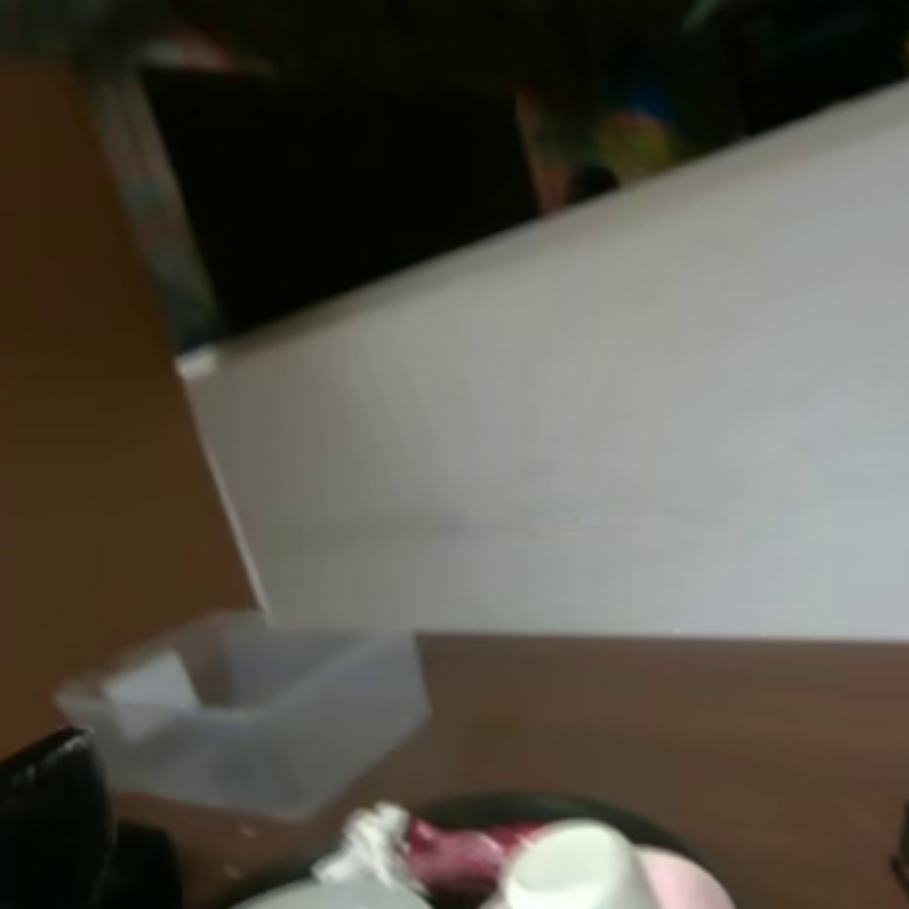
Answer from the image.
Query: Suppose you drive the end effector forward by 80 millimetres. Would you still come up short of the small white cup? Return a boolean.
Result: True
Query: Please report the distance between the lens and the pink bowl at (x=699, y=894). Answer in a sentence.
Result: It's roughly 350 millimetres from the lens.
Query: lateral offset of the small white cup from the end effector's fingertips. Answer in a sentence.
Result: It's 26 millimetres to the right.
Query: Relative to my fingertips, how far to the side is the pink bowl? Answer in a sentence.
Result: It's 78 millimetres to the right.
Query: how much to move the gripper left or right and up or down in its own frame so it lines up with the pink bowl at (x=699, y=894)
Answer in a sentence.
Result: Move 78 millimetres to the right and 237 millimetres down.
